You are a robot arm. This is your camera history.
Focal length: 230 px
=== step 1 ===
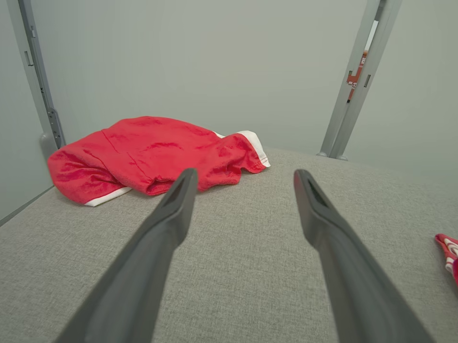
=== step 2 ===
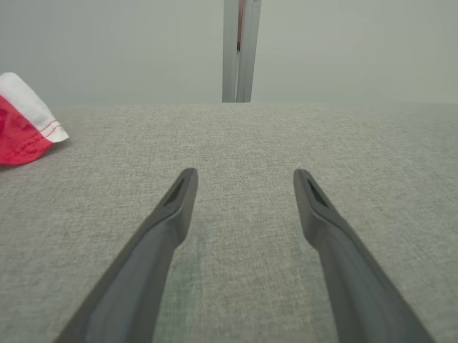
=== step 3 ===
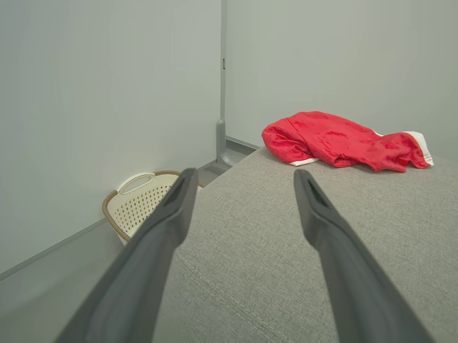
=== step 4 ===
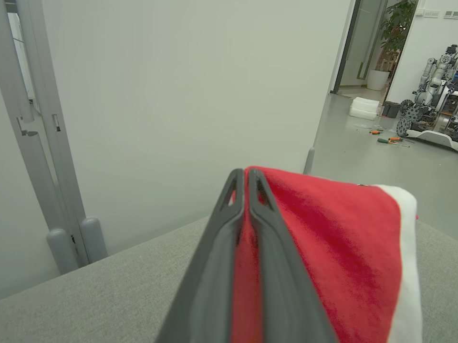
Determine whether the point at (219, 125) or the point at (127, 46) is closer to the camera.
The point at (127, 46)
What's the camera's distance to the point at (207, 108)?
26.0 inches
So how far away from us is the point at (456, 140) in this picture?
82.9 inches
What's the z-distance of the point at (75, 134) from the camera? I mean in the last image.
19.2 inches
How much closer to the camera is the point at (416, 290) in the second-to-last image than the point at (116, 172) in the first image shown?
3.1 inches
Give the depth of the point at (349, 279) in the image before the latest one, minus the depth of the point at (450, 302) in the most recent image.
-9.8 inches
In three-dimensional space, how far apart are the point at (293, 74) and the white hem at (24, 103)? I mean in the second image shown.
22.0 inches
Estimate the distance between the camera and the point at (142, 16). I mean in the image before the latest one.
20.7 inches
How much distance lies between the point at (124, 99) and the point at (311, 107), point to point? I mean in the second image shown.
17.8 inches
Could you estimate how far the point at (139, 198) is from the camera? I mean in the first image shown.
11.8 inches
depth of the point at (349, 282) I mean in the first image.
2.4 inches
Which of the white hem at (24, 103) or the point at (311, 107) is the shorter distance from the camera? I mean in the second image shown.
The white hem at (24, 103)
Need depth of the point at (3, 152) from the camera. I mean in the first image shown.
22.1 inches
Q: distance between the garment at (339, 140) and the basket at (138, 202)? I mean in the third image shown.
22.7 inches
